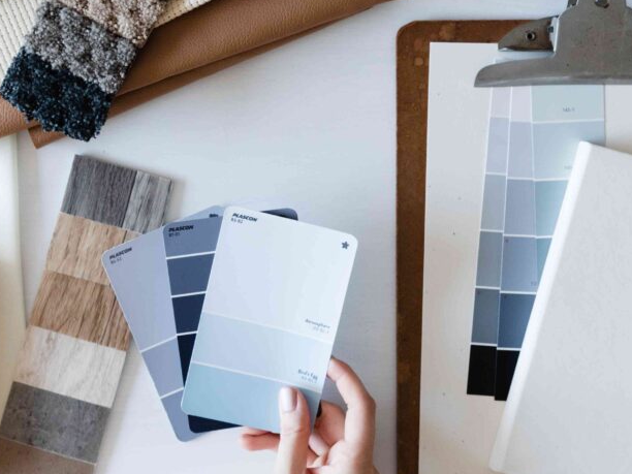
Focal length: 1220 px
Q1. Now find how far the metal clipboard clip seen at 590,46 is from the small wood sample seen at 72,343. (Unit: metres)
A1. approx 0.372 m

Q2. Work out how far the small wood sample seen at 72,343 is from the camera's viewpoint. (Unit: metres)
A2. Around 0.779 m.

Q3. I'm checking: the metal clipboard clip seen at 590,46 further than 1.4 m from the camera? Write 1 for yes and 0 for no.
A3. 0

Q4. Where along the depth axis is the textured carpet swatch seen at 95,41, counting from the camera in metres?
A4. About 0.728 m from the camera.

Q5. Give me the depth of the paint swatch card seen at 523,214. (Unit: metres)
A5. 0.771 m, roughly.

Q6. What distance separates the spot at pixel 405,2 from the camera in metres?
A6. Roughly 0.774 m from the viewpoint.

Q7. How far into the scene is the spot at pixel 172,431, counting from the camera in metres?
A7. It's 0.786 m away.

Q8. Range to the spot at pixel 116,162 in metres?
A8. Close to 0.782 m.

